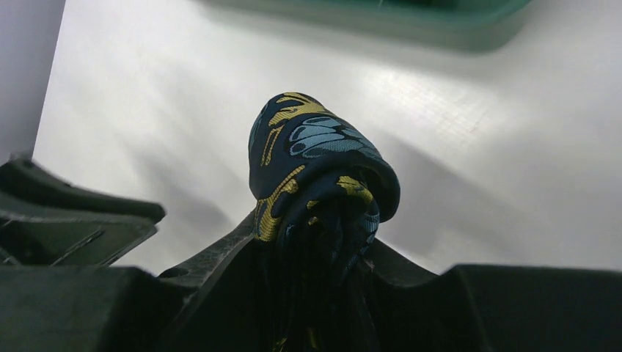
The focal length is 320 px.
**Is the spot at pixel (78,135) nearer the camera than the spot at pixel (511,45), or is it the reverse?**
Between the spot at pixel (78,135) and the spot at pixel (511,45), the one closer to the camera is the spot at pixel (511,45).

**Say the depth of the spot at pixel (411,254). In cm, please.**
Seen from the camera, the spot at pixel (411,254) lies at a depth of 22.4 cm.

**Checking: how far is the spot at pixel (161,269) from my camera right now in cm?**
From where the picture was taken, the spot at pixel (161,269) is about 37.4 cm away.

**I need to know which is nearer the camera, the spot at pixel (509,28) or the spot at pixel (77,152).**
The spot at pixel (509,28) and the spot at pixel (77,152) differ in depth, and the closer of them is the spot at pixel (509,28).

